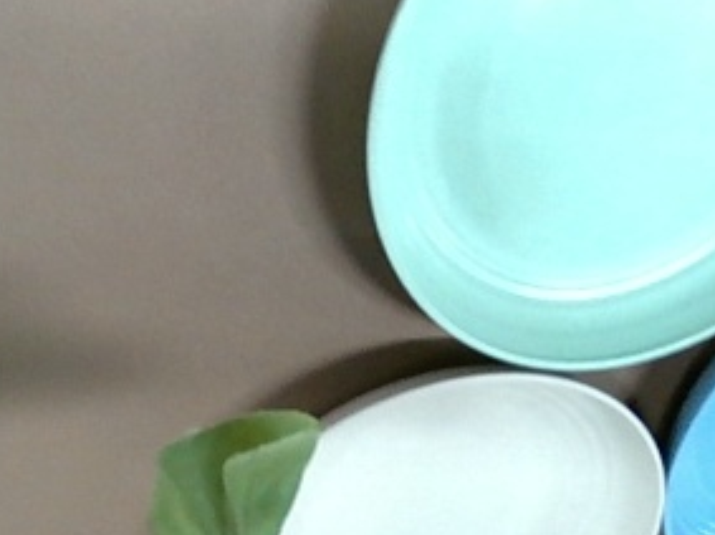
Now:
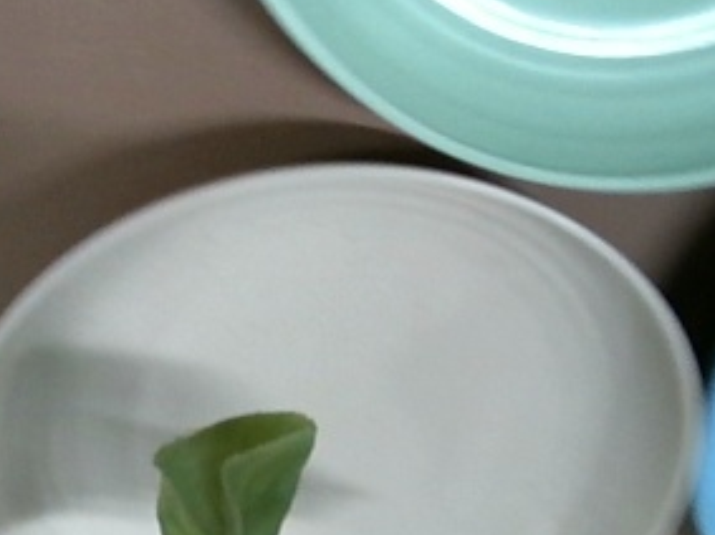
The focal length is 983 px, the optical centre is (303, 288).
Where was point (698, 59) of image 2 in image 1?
[644, 276]
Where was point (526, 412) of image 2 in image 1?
[550, 491]
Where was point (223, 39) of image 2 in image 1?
[358, 302]
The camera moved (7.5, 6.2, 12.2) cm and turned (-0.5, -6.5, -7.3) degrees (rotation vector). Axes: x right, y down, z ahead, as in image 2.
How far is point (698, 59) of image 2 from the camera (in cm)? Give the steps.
Same point in image 1: (644, 276)
Lens distortion: small
Without the rotation = (644, 276) rotated by (0.5, 6.5, 7.3) degrees = (774, 319)
Parallax in y = 319 - 59 = 260 px
Pixels from centre = 319 - 288 = 31 px
Depth = (focal length · move down - pixels from centre · move ahead) / parallax = (983 · 6.2 - 31 · 12.2) / 260 = (6094.6 - 378.2) / 260 = 5716.4 / 260 = 22.0 cm
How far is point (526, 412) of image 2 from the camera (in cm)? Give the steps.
Same point in image 1: (550, 491)
Lens distortion: small
Without the rotation = (550, 491) rotated by (0.5, 6.5, 7.3) degrees = (643, 527)
Parallax in x = 643 - 526 = 117 px
Pixels from centre = 643 - 303 = 340 px
Depth = (focal length · move right - pixels from centre · move ahead) / parallax = (983 · 7.5 - 340 · 12.2) / 117 = (7372.5 - 4148) / 117 = 3224.5 / 117 = 27.6 cm
